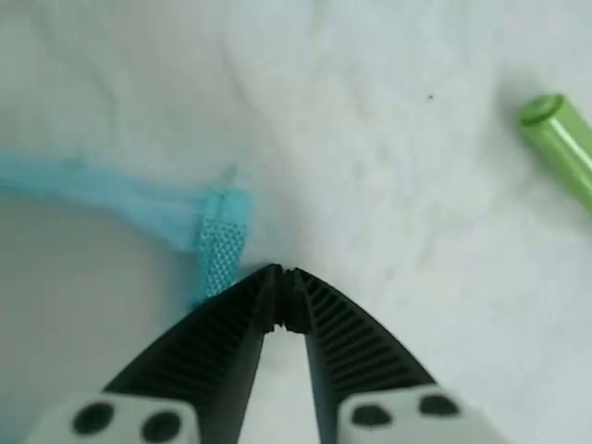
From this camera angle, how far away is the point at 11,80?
13.1cm

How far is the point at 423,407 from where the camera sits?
7.8cm

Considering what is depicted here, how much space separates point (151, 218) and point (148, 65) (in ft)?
0.160

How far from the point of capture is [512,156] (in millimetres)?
147

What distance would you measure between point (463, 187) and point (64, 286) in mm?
146

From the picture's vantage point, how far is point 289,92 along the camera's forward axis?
136 mm

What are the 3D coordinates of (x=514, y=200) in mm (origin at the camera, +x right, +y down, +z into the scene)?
(76, -8, 151)

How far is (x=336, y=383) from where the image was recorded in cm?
8.9

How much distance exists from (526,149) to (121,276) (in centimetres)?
14.9

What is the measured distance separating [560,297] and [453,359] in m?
0.048

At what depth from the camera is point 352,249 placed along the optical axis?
0.154m

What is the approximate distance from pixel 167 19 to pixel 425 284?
127mm

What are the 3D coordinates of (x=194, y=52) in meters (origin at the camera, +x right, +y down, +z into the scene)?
(-0.034, -0.053, 0.130)

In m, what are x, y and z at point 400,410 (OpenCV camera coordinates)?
(0.017, 0.034, 0.075)

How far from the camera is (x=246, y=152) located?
0.463 ft

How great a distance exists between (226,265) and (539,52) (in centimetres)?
12.5

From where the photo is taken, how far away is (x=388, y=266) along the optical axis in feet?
0.515

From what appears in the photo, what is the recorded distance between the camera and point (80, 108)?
13.5 centimetres
